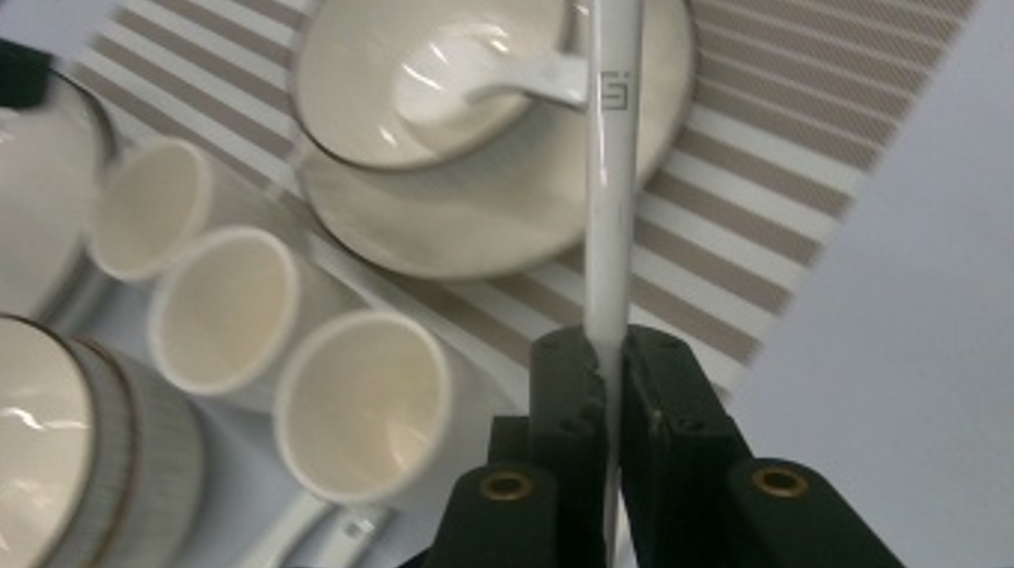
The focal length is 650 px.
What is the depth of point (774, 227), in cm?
25.6
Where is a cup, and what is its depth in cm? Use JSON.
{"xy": [245, 295], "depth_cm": 26.2}
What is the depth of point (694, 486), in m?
0.074
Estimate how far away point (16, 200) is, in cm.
37.2
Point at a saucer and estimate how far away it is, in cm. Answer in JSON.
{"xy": [444, 224], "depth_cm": 28.8}
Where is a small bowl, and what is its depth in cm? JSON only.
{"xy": [55, 435], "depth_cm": 25.7}
